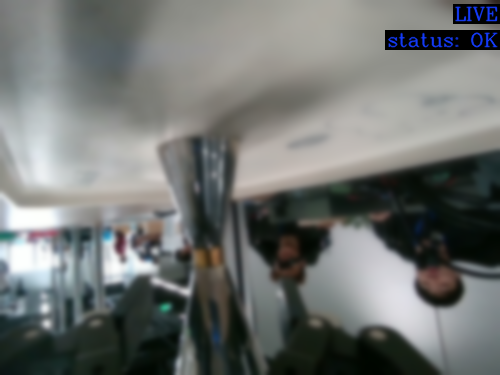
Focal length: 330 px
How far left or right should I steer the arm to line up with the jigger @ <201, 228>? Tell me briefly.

0.5 cm left to line up with the jigger @ <201, 228>.

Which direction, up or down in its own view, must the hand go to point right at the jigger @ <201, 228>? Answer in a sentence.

I'd say up.

